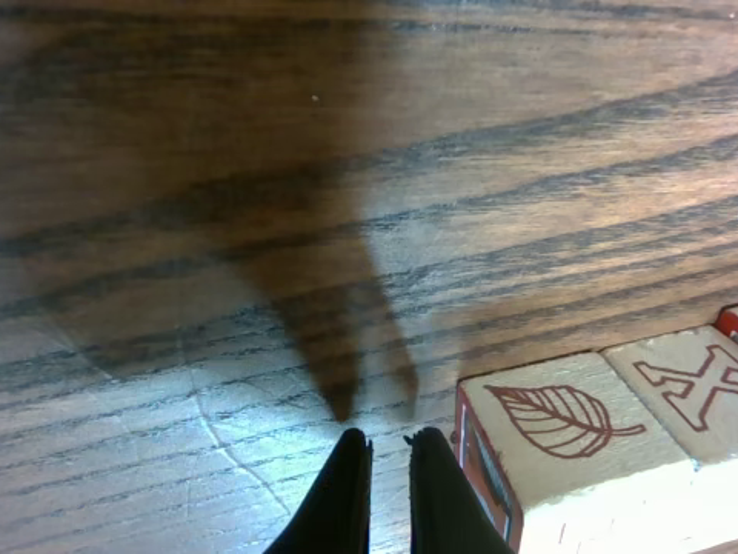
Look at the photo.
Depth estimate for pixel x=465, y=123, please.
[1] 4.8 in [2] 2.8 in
[2]
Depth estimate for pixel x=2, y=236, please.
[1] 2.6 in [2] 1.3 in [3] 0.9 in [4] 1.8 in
[1]
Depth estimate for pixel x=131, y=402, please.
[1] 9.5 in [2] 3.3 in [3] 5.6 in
[2]
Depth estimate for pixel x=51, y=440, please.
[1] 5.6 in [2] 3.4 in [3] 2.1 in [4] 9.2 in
[2]
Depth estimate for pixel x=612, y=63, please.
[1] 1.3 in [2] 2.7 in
[2]
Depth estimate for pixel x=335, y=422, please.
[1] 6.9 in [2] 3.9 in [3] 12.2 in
[2]
